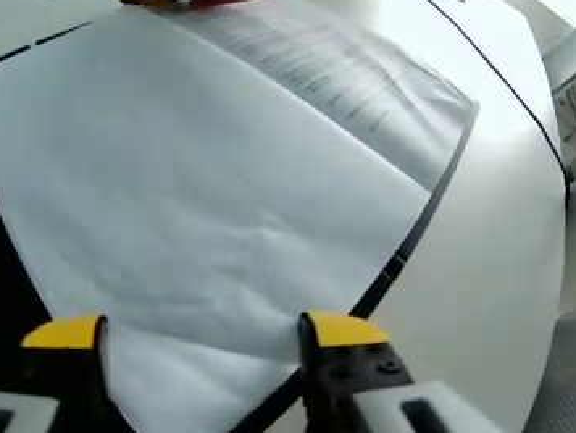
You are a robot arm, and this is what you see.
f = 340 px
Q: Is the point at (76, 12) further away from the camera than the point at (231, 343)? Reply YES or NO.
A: YES
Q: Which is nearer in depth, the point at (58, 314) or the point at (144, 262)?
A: The point at (58, 314)
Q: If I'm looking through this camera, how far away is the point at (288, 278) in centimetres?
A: Around 14.6 centimeters
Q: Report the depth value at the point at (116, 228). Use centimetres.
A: Around 13.8 centimeters
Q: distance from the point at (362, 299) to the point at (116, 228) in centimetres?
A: Around 11.6 centimeters
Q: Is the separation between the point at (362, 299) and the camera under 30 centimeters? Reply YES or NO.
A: YES
